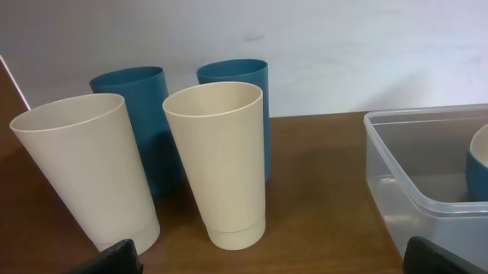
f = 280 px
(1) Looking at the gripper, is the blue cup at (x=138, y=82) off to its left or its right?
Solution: I'm going with left.
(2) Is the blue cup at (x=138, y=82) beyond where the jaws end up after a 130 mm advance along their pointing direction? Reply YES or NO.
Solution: YES
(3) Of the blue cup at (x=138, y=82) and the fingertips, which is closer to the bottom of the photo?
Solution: The fingertips are nearer the bottom of the photo than the blue cup at (x=138, y=82).
